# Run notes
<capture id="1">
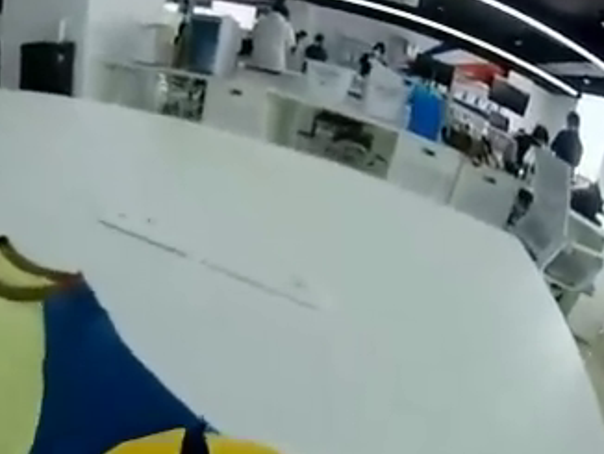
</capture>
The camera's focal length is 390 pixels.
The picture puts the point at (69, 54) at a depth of 2.23 m.
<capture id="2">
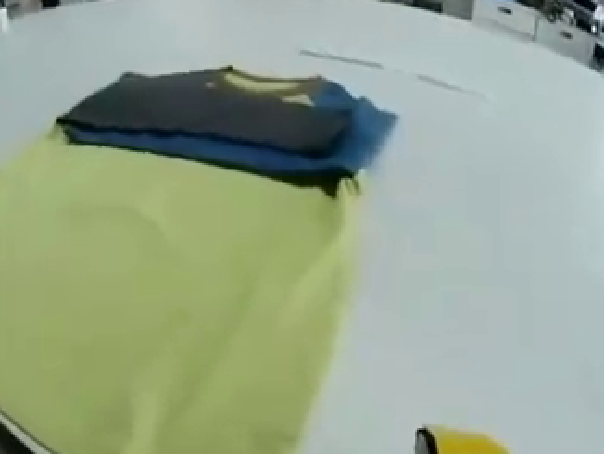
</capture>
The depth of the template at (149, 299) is 0.21 m.
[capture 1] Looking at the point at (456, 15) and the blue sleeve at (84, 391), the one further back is the point at (456, 15).
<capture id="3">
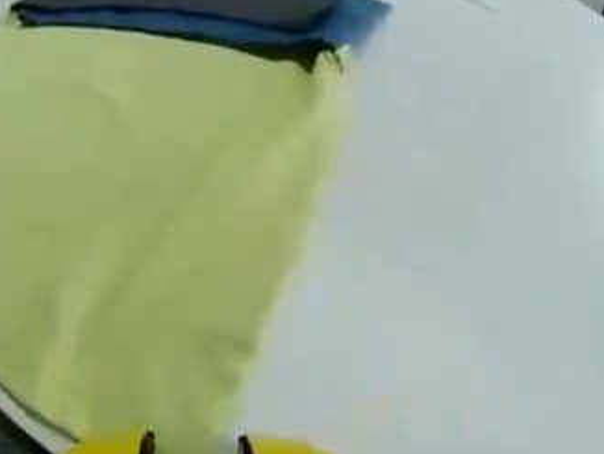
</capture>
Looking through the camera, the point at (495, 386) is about 0.14 m away.
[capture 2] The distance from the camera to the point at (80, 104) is 0.38 m.
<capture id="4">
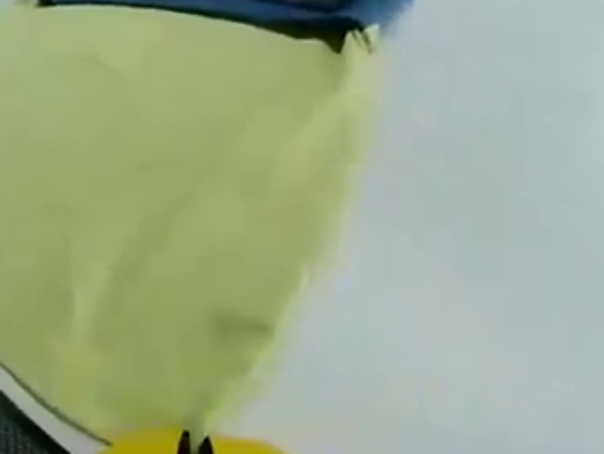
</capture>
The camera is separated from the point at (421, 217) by 0.16 m.
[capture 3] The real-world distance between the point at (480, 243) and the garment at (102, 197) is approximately 0.18 m.
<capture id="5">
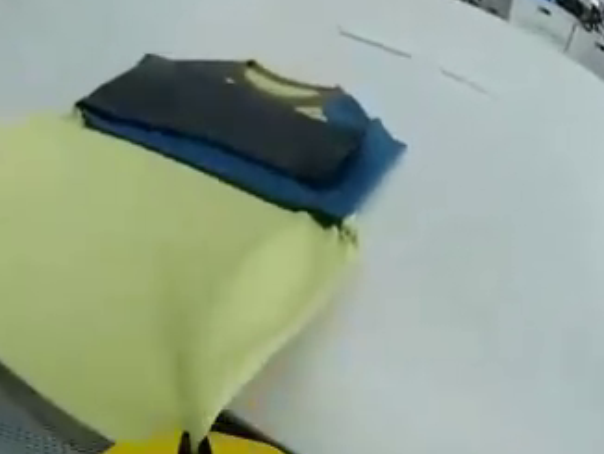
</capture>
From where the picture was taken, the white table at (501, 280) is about 0.31 m away.
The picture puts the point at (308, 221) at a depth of 0.29 m.
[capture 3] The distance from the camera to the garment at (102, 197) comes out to 0.16 m.
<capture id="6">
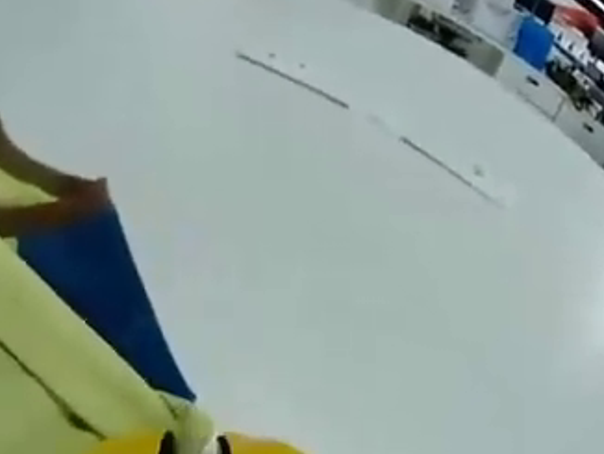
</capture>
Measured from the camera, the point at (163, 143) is 0.23 m away.
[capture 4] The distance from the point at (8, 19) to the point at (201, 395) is 0.37 m.
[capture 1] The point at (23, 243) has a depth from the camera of 0.35 m.
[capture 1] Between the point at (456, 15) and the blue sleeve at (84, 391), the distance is 6.75 m.
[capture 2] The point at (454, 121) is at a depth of 0.41 m.
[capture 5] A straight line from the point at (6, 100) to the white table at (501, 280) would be 0.62 m long.
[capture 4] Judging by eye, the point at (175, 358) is 0.12 m from the camera.
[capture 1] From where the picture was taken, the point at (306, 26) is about 6.45 m away.
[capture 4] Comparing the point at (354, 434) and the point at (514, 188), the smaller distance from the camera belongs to the point at (354, 434).
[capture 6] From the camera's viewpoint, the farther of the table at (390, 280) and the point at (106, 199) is the table at (390, 280).
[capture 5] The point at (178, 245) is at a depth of 0.24 m.
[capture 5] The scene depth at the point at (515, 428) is 0.23 m.
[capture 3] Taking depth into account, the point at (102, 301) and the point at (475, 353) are 0.15 m apart.
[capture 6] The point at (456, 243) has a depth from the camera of 0.25 m.
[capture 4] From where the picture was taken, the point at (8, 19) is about 0.25 m away.
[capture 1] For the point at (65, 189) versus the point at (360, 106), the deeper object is the point at (360, 106).
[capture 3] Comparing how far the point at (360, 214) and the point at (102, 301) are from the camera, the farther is the point at (360, 214).
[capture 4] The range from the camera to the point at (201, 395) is 0.11 m.
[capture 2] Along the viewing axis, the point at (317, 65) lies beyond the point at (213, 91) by 0.09 m.
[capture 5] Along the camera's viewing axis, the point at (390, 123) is 0.44 m out.
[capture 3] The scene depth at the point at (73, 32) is 0.26 m.
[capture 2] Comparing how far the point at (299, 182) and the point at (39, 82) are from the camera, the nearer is the point at (299, 182).
